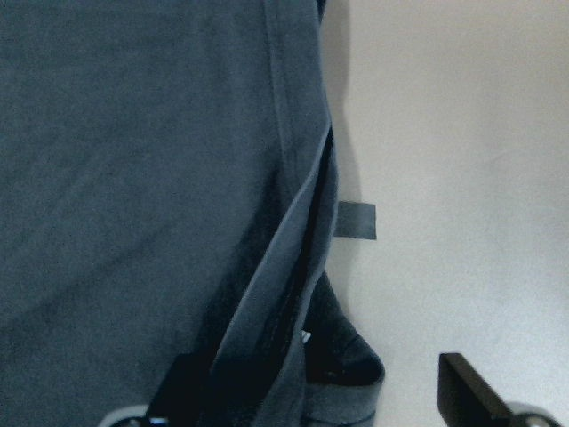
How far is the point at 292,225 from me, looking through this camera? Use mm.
167
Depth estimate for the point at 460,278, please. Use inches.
7.1
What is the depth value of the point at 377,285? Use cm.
17.8
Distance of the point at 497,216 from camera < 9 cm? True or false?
false
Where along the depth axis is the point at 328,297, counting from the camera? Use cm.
17.1
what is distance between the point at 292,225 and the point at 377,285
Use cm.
4.6
